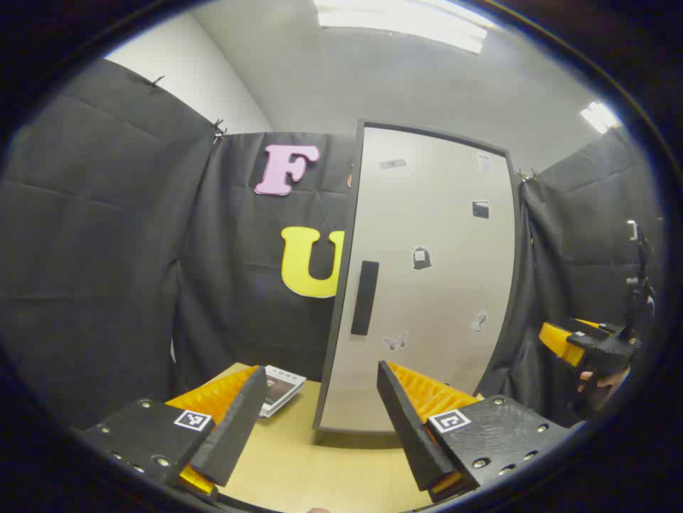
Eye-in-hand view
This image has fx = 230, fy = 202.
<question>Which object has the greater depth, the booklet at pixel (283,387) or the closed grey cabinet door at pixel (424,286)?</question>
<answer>the booklet</answer>
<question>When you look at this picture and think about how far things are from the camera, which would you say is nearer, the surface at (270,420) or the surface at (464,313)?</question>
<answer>the surface at (464,313)</answer>
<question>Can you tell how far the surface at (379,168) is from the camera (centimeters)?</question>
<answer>44.5 cm</answer>
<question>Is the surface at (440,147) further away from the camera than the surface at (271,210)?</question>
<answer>no</answer>
